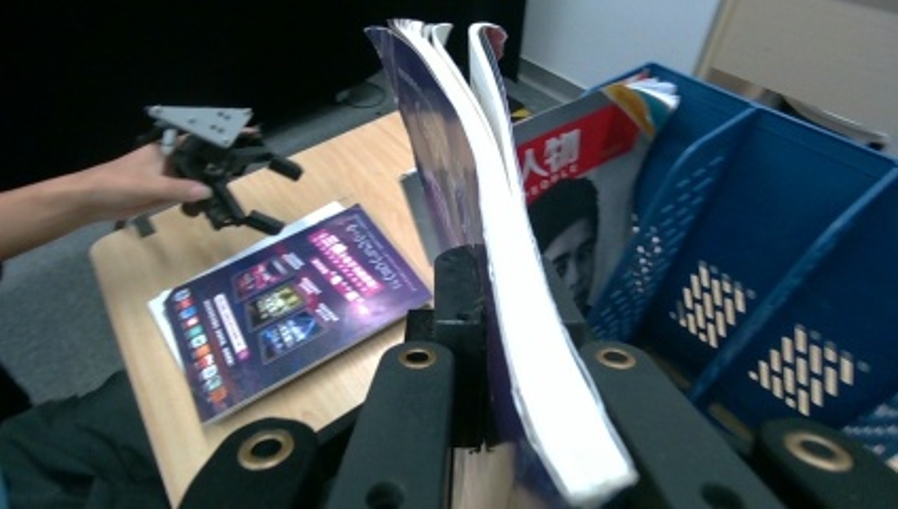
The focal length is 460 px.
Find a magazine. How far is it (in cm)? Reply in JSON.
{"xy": [297, 300], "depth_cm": 51.3}
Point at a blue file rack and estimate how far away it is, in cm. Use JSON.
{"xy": [752, 287], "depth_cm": 36.0}
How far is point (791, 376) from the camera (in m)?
0.37
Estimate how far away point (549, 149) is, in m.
0.32
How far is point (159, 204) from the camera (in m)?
0.48
